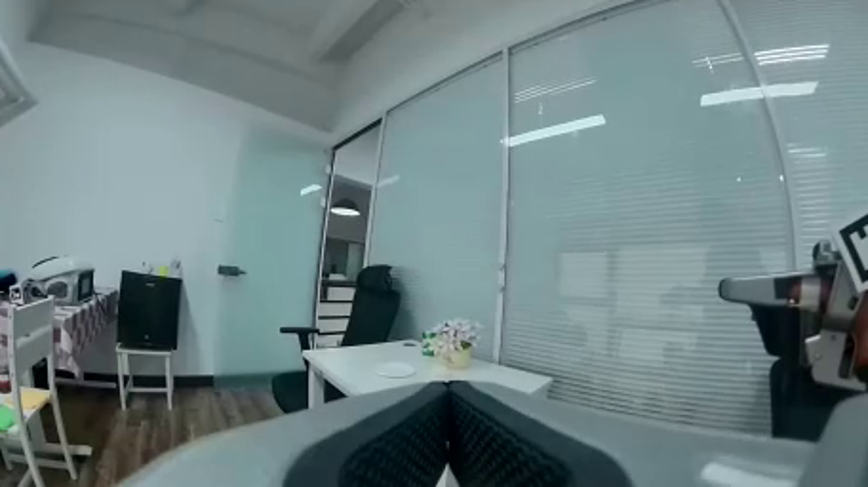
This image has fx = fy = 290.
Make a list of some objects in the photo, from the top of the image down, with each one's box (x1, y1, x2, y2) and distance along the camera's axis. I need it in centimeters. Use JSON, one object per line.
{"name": "black office chair", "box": [272, 264, 402, 413], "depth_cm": 167.8}
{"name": "flower pot", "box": [440, 348, 472, 369], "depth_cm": 109.0}

